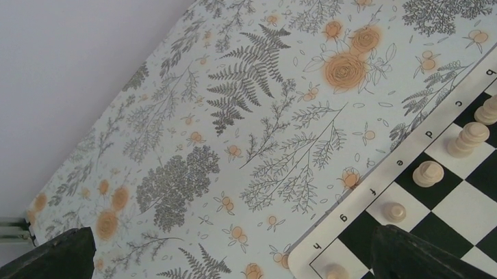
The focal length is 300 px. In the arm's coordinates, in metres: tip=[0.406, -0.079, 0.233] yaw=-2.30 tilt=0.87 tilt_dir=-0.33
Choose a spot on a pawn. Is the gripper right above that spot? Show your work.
Pawn: pixel (473, 136)
Spot straight below the gripper: (329, 241)
Gap right in the image ≈ 0.119 m
Gap up in the image ≈ 0.073 m
Image right, in the arm's axes = (cos(yaw), sin(yaw)) = (cos(-2.30), sin(-2.30)) = (-0.666, -0.746)
Image up, in the arm's axes = (-sin(yaw), cos(yaw)) = (0.746, -0.666)
Move = gap right · image right + gap up · image up = 0.119 · (-0.666, -0.746) + 0.073 · (0.746, -0.666) = (-0.025, -0.137) m
Goal = tip + move = (0.406, -0.079) + (-0.025, -0.137) = (0.381, -0.216) m
Distance to move = √((-0.025)² + (-0.137)²) = 0.139 m
Lined up (within 0.02 m)? 0.139 ≥ 0.02, so no
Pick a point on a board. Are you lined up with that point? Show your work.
Board: pixel (459, 211)
Spot straight below the gripper: (329, 241)
Gap right in the image ≈ 0.107 m
Gap up in the image ≈ 0.022 m
Image right, in the arm's axes = (cos(yaw), sin(yaw)) = (cos(-2.30), sin(-2.30)) = (-0.666, -0.746)
Image up, in the arm's axes = (-sin(yaw), cos(yaw)) = (0.746, -0.666)
Move = gap right · image right + gap up · image up = 0.107 · (-0.666, -0.746) + 0.022 · (0.746, -0.666) = (-0.055, -0.094) m
Goal = tip + move = (0.406, -0.079) + (-0.055, -0.094) = (0.351, -0.173) m
Distance to move = √((-0.055)² + (-0.094)²) = 0.109 m
Lined up (within 0.02 m)? 0.109 ≥ 0.02, so no
